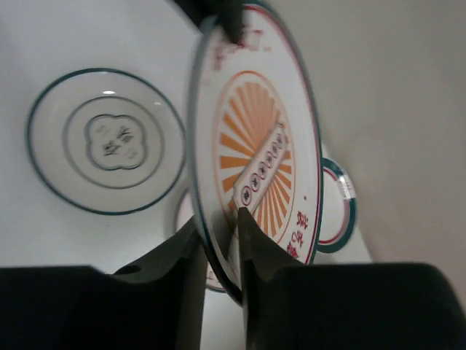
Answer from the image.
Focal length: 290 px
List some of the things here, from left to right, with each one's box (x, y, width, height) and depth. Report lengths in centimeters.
- white plate with green rim: [26, 69, 158, 146]; 35.1 cm
- white plate with green rim: [317, 158, 40, 96]; 55.1 cm

